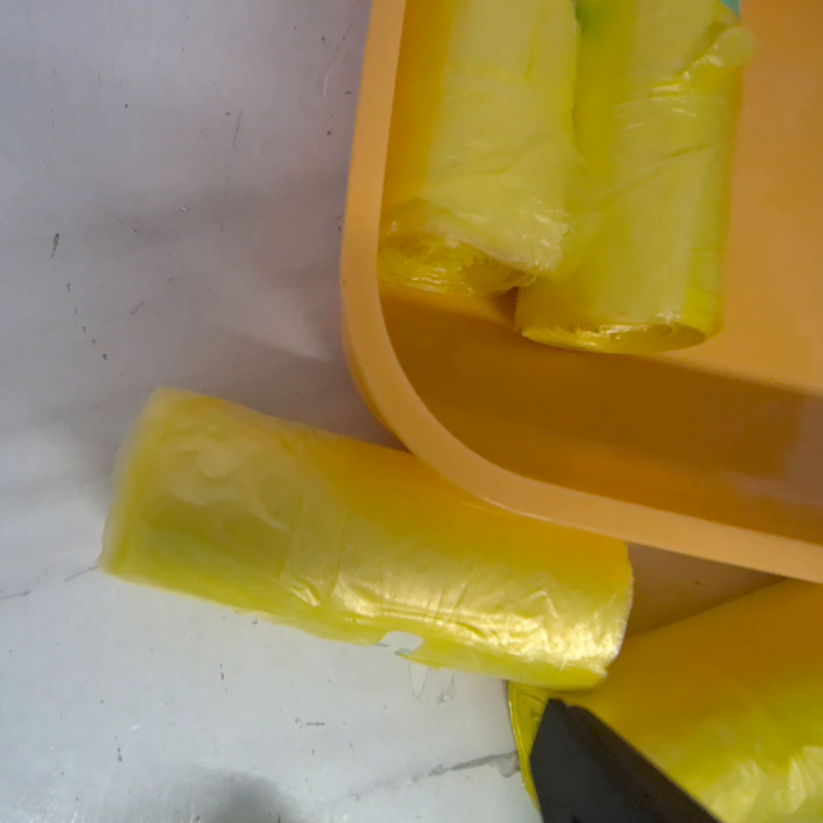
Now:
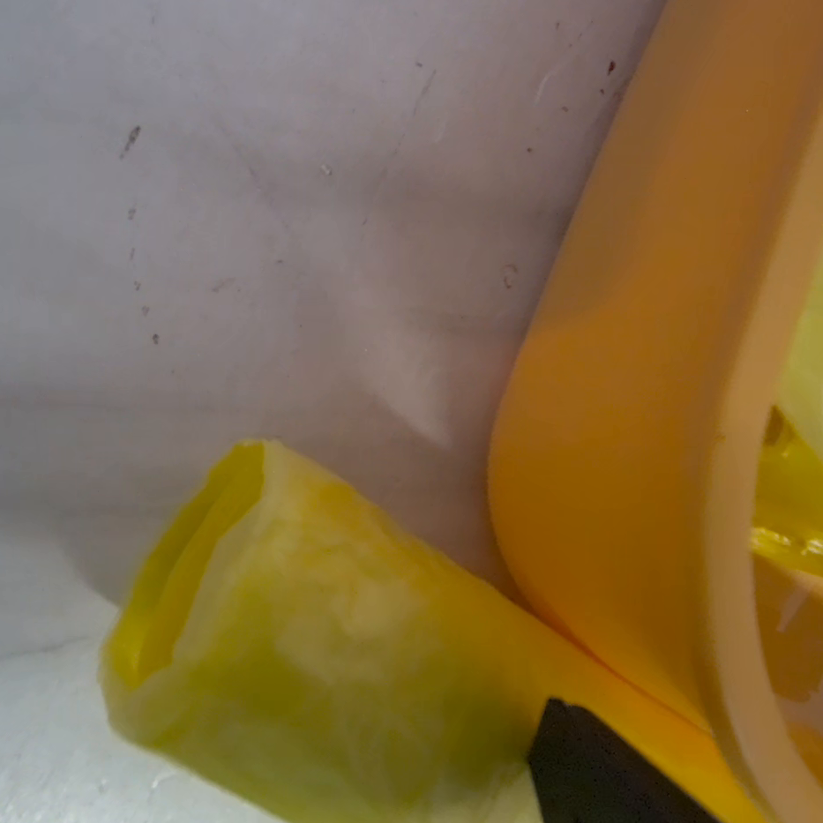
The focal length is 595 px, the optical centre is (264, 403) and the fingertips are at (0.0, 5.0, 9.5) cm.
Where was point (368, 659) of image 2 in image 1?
[226, 486]
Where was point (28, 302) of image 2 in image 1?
[23, 361]
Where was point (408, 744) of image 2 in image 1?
[270, 529]
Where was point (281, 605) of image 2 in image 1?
[162, 468]
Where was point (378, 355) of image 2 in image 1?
[258, 314]
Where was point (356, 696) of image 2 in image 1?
[223, 508]
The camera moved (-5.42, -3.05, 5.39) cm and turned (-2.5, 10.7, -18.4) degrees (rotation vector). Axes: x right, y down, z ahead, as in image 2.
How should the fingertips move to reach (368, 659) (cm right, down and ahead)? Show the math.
Same point in image 1: (226, 486)
Lens distortion: small
Without the rotation = (226, 486) rotated by (2.5, -10.7, 18.4) degrees = (93, 428)
Parallax in x = 93 - 368 = -275 px
Pixels from centre = 93 - 264 = -171 px
Depth = (focal length * move right - pixels from centre * move ahead) / parallax = (595 * (-5.42) - (-171) * 5.39) / (-275) = (-3224.9 - (-921.69)) / (-275) = -2303.21 / (-275) = 8.4 cm
Right of the camera ~ 1.5 cm
Down from the camera ~ 3.4 cm
From the fingertips = (right, down, depth) - fingertips = (1.5, 3.4, 8.4) - (0.0, 5.0, 9.5) = (1.5, -1.6, -1.1) cm
Would closing now pinch that exact spot? no
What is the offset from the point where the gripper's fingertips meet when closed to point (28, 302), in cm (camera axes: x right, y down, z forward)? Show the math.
Same point in image 1: (23, 361)
Lens distortion: small
Without the rotation = (23, 361) rotated by (2.5, -10.7, 18.4) degrees = (-85, 229)
Parallax in x = -85 - 28 = -113 px
Pixels from centre = -85 - 264 = -349 px
Depth = (focal length * move right - pixels from centre * move ahead) / parallax = (595 * (-5.42) - (-349) * 5.39) / (-113) = (-3224.9 - (-1881.11)) / (-113) = -1343.79 / (-113) = 11.9 cm
Right of the camera = (x - centre x) * depth / focal length = (28 - 264) * 11.9 / 595 = -4.7 cm
Down from the camera = (y - centre y) * depth / focal length = (302 - 403) * 11.9 / 595 = -2.0 cm
From the fingertips = (right, down, depth) - fingertips = (-4.7, -2.0, 11.9) - (0.0, 5.0, 9.5) = (-4.7, -7.0, 2.4) cm
Would closing now pinch that exact spot? no
